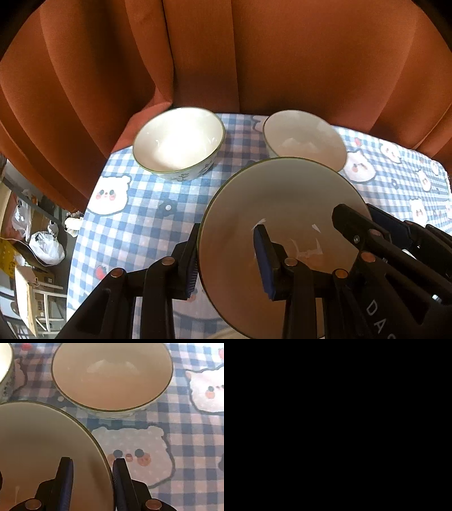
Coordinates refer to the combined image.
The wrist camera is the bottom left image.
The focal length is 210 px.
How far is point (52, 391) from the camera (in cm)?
28.8
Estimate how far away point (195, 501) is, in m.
0.20
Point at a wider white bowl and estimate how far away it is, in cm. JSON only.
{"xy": [112, 369], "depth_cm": 25.6}
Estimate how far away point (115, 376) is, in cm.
25.3
